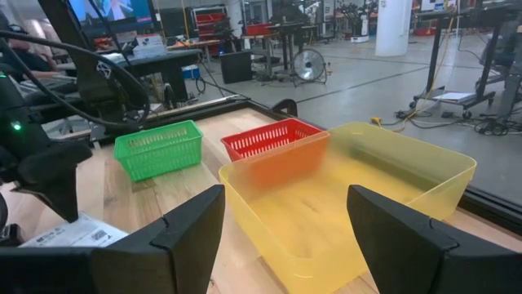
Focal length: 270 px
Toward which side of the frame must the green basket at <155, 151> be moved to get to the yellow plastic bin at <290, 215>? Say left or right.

Right

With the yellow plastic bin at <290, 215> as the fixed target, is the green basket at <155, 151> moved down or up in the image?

Down

